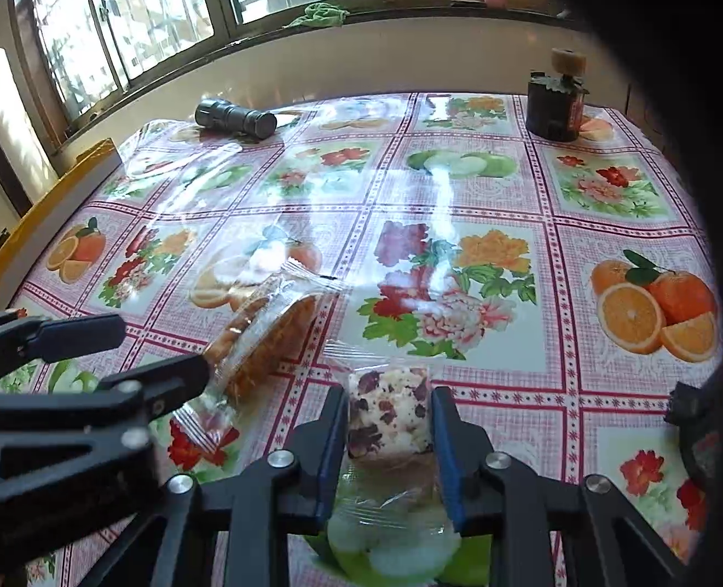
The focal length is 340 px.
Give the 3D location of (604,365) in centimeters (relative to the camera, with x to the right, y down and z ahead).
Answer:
(10.9, 3.1, 12.1)

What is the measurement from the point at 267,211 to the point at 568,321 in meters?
0.215

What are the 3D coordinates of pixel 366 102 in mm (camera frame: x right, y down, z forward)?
(2, -232, 364)

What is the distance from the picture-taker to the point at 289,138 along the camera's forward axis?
1.126 feet

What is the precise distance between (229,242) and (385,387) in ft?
0.559

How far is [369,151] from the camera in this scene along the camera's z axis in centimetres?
27.9

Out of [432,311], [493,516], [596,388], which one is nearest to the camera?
[493,516]

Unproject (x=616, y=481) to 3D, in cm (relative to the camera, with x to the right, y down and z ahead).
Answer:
(9.9, 7.3, 8.8)

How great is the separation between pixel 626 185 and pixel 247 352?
292 millimetres

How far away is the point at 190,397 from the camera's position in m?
0.107

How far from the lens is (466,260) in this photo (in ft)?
0.580

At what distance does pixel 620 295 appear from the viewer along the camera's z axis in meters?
0.142

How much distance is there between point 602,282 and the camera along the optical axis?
0.150 meters

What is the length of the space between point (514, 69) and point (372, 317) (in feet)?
3.232

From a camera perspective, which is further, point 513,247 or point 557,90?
point 557,90

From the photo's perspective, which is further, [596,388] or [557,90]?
[557,90]

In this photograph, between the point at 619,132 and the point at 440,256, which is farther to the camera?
the point at 619,132

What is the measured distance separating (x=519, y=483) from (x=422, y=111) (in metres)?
0.361

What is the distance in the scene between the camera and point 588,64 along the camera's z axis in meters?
0.665

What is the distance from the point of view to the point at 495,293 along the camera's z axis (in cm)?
15.9

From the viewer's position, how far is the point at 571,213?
18.8 cm

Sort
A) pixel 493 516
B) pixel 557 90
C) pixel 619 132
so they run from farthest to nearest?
1. pixel 619 132
2. pixel 557 90
3. pixel 493 516

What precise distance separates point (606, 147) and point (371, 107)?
26.0 centimetres
